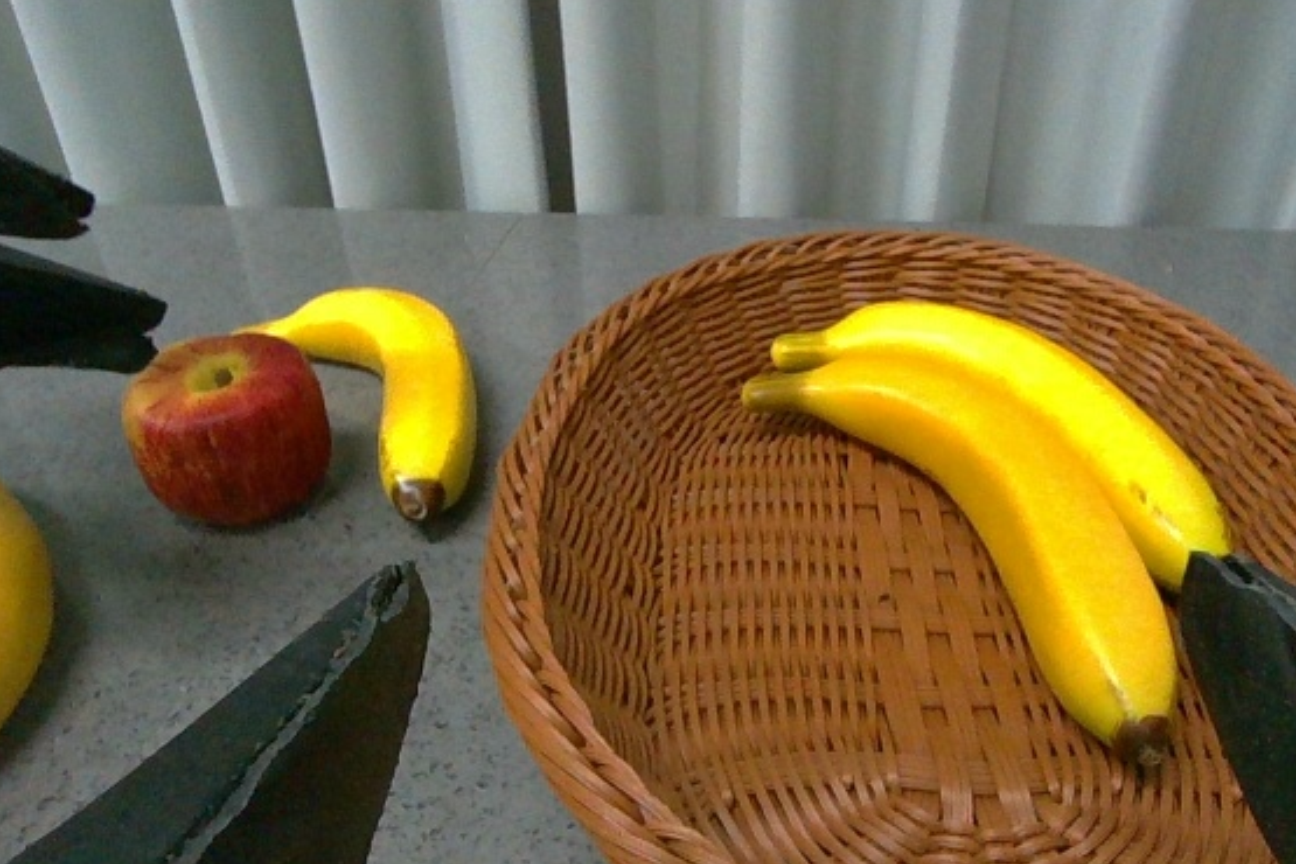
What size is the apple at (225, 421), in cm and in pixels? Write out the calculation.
Actual span: about 7.6 cm
Edge pixels: (204, 336), (251, 524)
Apparent span = sqrt((251 - 204)^2 + (524 - 336)^2) = 194 px
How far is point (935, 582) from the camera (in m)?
0.311
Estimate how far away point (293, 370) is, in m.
0.357
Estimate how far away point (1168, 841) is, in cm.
22.8
